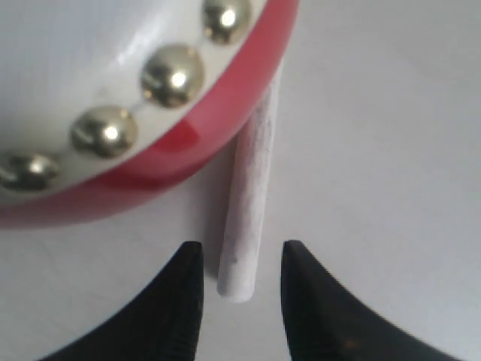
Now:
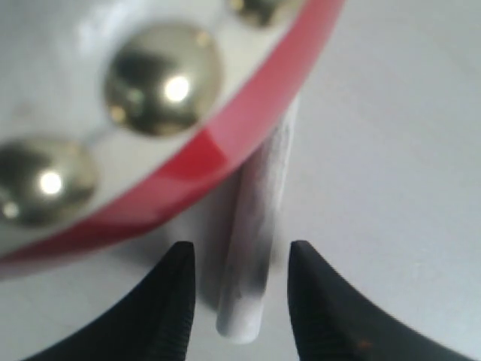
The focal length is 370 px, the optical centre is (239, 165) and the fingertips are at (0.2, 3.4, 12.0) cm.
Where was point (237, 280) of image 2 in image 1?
[233, 248]
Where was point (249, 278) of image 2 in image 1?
[244, 246]
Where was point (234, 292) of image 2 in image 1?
[231, 258]
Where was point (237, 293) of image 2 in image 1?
[233, 259]
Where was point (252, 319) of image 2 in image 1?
[247, 279]
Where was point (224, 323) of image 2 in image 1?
[223, 284]
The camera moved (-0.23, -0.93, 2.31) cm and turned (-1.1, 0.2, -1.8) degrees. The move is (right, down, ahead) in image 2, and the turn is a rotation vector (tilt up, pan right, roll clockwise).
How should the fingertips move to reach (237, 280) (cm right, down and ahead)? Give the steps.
In image 1: (233, 248)
Lens distortion: small
Without the rotation = (233, 248) rotated by (1.1, -0.2, 1.8) degrees = (229, 240)
Shift in y = 240 - 280 = -40 px
Pixels from centre = 240 - 165 = 75 px
Depth = (focal length * move down - pixels from centre * move ahead) / shift = (370 * (-0.93) - 75 * 2.31) / (-40) = (-344.1 - 173.25) / (-40) = -517.35 / (-40) = 12.9 cm
Right of the camera = (x - centre x) * depth / focal length = (237 - 239) * 12.9 / 370 = -0.1 cm
Down from the camera = (y - centre y) * depth / focal length = (280 - 165) * 12.9 / 370 = 4.0 cm
From the fingertips = (right, down, depth) - fingertips = (-0.1, 4.0, 12.9) - (0.2, 3.4, 12.0) = (-0.3, 0.6, 0.9) cm
Is that point where the fingertips would close? maybe
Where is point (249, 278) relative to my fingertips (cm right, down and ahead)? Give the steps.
In image 1: (244, 246)
Lens distortion: small
Without the rotation = (244, 246) rotated by (1.1, -0.2, 1.8) degrees = (240, 239)
Shift in y = 239 - 278 = -39 px
Pixels from centre = 239 - 165 = 74 px
Depth = (focal length * move down - pixels from centre * move ahead) / shift = (370 * (-0.93) - 74 * 2.31) / (-39) = (-344.1 - 170.94) / (-39) = -515.04 / (-39) = 13.2 cm
Right of the camera = (x - centre x) * depth / focal length = (249 - 239) * 13.2 / 370 = 0.4 cm
Down from the camera = (y - centre y) * depth / focal length = (278 - 165) * 13.2 / 370 = 4.0 cm
From the fingertips = (right, down, depth) - fingertips = (0.4, 4.0, 13.2) - (0.2, 3.4, 12.0) = (0.2, 0.6, 1.2) cm
Is that point where the fingertips would close? maybe
